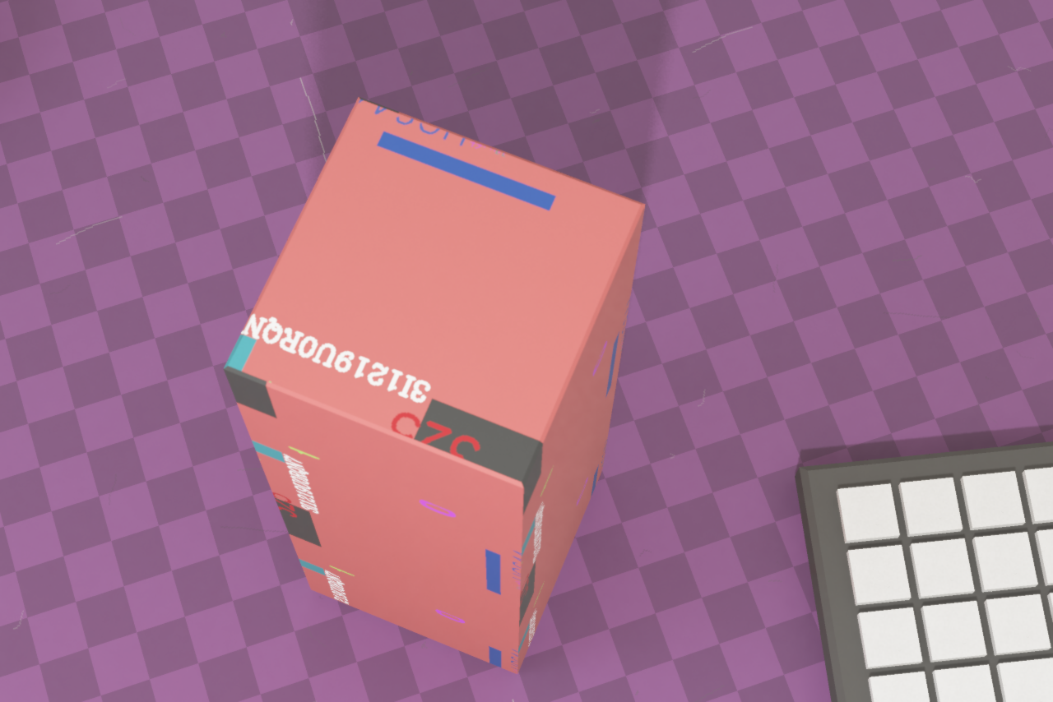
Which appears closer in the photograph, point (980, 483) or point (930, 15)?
point (980, 483)

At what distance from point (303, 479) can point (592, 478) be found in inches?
5.19

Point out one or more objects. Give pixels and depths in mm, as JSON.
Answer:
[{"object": "box", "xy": [438, 376], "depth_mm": 402}]

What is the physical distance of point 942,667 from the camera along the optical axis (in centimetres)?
56.6

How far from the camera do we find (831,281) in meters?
0.624

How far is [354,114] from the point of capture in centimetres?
42.3

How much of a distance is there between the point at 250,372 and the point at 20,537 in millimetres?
219

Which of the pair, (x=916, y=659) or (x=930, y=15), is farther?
(x=930, y=15)

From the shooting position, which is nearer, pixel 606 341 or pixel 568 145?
pixel 606 341

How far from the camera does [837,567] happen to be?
0.577m

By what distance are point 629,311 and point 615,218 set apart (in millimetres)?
206

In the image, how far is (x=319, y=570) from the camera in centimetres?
55.4

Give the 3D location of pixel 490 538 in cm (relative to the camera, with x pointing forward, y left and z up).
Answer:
(44.3, 0.8, -4.3)

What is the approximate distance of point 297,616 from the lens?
0.584 m

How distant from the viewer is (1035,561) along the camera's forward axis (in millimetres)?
578

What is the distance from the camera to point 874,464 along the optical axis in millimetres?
588

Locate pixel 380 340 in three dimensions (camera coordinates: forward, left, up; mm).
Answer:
(405, 30, 2)

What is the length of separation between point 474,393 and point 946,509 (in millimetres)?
228
